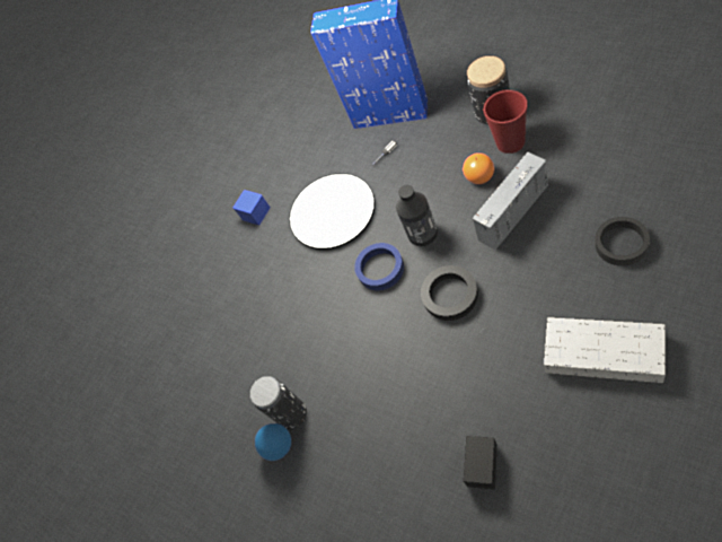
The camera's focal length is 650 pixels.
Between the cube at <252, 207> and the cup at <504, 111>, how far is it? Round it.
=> About 2 ft
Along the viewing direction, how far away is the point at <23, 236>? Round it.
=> About 6 ft
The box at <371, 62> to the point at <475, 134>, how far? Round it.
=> About 1 ft
